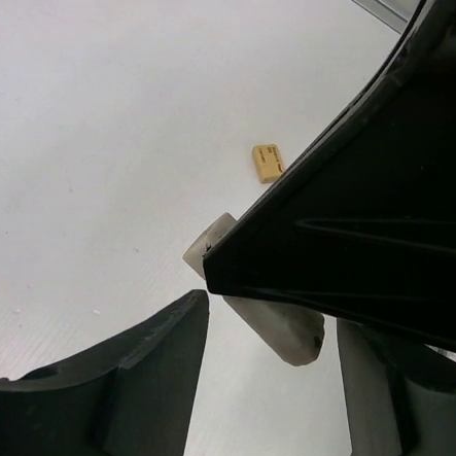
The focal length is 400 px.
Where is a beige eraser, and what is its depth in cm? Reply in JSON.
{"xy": [267, 159], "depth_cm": 35.4}
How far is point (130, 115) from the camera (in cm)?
34.0
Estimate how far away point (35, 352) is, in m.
0.26
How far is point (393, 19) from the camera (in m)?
0.50
